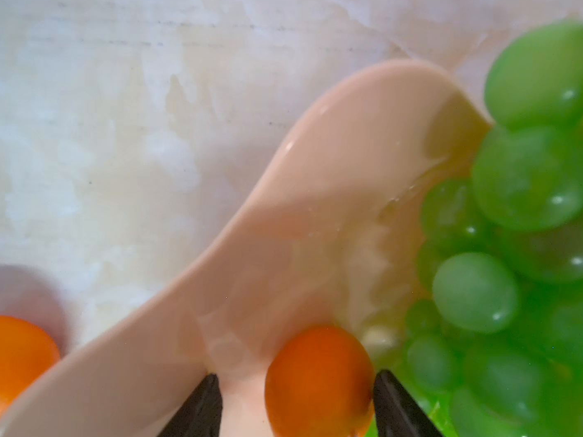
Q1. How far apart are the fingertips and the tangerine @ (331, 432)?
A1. 16 mm

